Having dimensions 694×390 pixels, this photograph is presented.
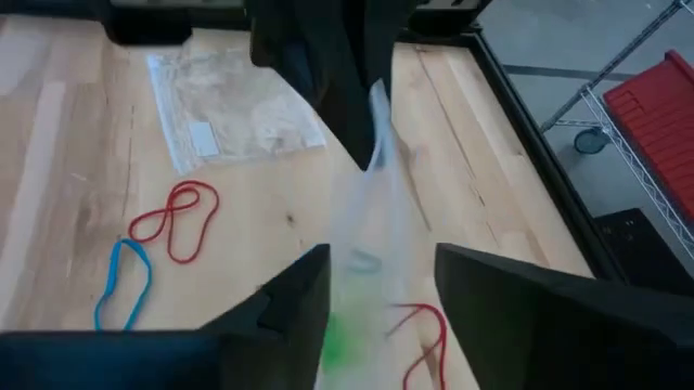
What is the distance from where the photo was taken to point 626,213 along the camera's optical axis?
673 millimetres

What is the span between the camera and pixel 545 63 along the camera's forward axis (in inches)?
80.75

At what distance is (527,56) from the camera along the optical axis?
80.18 inches

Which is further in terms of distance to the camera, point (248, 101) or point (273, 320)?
point (248, 101)

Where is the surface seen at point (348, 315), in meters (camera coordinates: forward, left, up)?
(0.298, -0.001, -0.100)

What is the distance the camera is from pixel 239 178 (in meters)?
0.338

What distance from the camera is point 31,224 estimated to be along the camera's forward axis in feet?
0.895

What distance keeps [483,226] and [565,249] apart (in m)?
0.103

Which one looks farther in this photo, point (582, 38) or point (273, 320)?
point (582, 38)

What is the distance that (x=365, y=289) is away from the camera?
0.313 metres

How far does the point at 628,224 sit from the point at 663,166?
576 millimetres

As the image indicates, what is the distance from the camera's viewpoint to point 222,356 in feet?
0.115

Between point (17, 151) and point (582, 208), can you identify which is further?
point (582, 208)

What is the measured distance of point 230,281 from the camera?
11.34 inches

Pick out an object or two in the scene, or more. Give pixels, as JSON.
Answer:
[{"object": "bag", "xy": [373, 226]}]

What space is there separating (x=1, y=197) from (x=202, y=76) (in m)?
0.209

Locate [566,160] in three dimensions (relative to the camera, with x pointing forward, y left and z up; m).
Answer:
(1.612, -1.013, 0.171)

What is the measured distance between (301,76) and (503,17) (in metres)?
2.532
